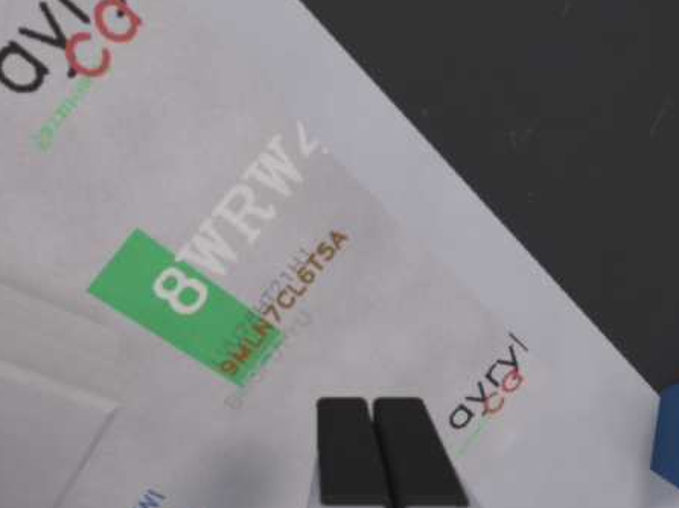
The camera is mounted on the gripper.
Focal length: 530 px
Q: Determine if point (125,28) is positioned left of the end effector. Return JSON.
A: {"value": true}
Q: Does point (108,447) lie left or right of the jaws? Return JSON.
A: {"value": "left"}
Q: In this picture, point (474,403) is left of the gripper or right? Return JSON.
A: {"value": "right"}
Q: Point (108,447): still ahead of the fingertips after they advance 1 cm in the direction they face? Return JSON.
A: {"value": true}
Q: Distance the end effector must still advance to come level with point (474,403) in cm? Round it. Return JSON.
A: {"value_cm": 6}
